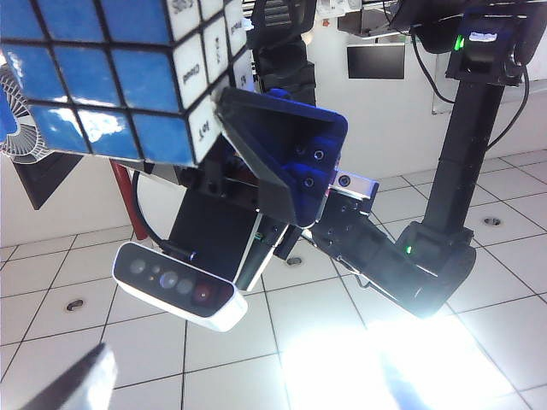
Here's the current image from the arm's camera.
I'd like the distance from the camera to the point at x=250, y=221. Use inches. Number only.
9.2
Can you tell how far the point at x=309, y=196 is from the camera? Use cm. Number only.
19.4
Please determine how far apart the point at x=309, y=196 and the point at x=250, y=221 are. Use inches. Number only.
2.1
